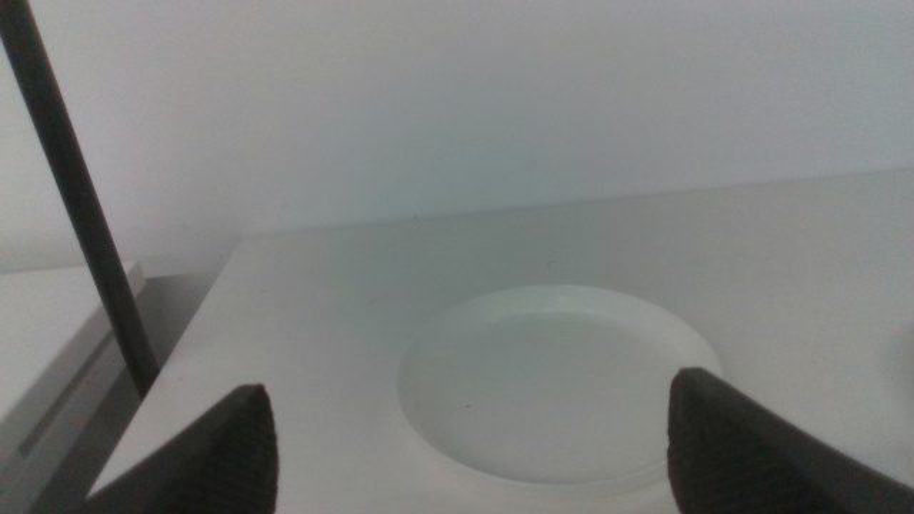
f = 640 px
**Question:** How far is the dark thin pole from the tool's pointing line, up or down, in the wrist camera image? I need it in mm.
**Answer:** up 48

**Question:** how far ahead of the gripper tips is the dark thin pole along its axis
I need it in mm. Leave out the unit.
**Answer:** 277

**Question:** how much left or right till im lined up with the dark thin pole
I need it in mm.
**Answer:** left 241

